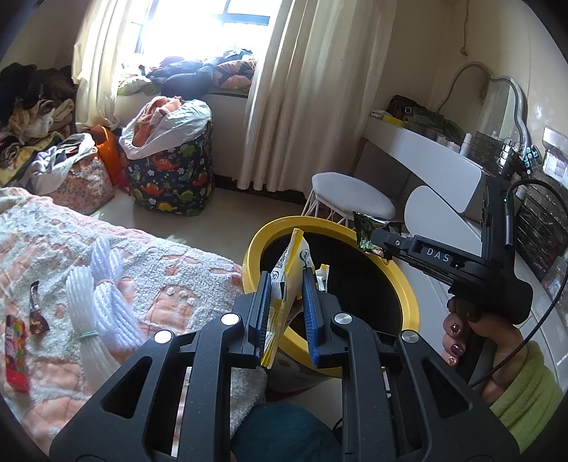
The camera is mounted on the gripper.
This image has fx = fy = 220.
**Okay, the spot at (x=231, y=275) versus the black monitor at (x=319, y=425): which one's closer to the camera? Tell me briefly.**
I can't find the black monitor in this picture.

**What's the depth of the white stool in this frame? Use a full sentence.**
The z-distance from the camera to the white stool is 74.8 cm.

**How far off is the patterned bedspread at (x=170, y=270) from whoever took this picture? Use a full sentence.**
From the lens, the patterned bedspread at (x=170, y=270) is about 26.3 cm away.

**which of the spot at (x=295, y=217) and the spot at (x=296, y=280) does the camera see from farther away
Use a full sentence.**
In this photo, of the spot at (x=295, y=217) and the spot at (x=296, y=280), the more distant one is the spot at (x=295, y=217).

